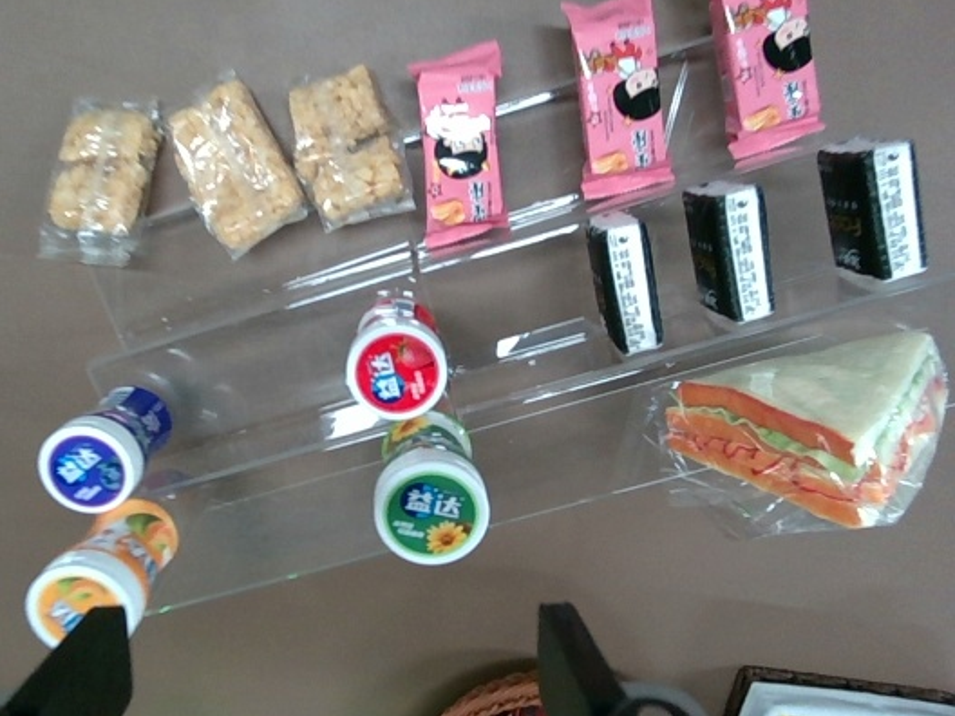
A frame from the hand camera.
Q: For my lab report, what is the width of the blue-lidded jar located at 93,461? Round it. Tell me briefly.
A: Approximately 5 cm.
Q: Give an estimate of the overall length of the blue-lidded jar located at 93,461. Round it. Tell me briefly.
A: Around 9 cm, longest side.
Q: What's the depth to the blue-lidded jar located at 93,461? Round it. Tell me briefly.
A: 40 cm or so.
